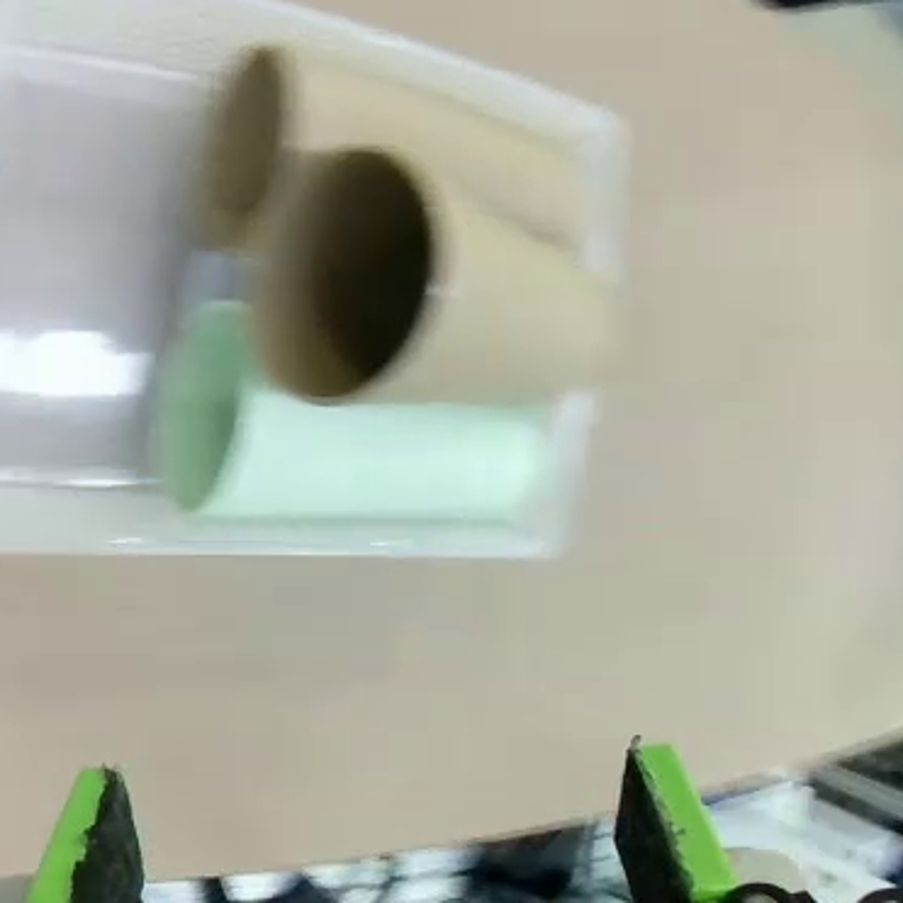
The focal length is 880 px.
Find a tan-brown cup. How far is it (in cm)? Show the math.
Position in the image: (395, 293)
Edges: (257, 273), (592, 279)
Size in the image = sqrt((592 - 257)^2 + (279 - 273)^2) = 335 px
Real size: about 12.5 cm
Distance = focal length * real size / size in the image = 880 * 12.5 / 335 = 32.8 cm
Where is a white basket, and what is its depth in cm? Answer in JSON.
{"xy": [45, 256], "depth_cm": 34.6}
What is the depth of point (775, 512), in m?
0.60
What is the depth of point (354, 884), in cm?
65.5
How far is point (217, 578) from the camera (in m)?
0.41
